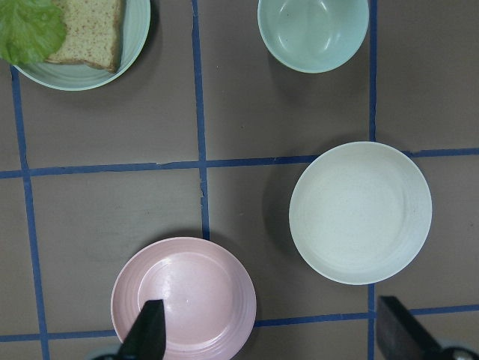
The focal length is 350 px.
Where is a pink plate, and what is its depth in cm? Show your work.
Position in the image: (203, 285)
Edge pixels: (111, 298), (255, 298)
Apparent size = 255 - 111 = 144 px
Actual size: about 20.6 cm
Depth = focal length * actual size / apparent size = 350 * 20.6 / 144 = 50.1 cm
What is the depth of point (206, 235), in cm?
50.5
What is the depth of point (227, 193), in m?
0.50
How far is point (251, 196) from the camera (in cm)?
50.1
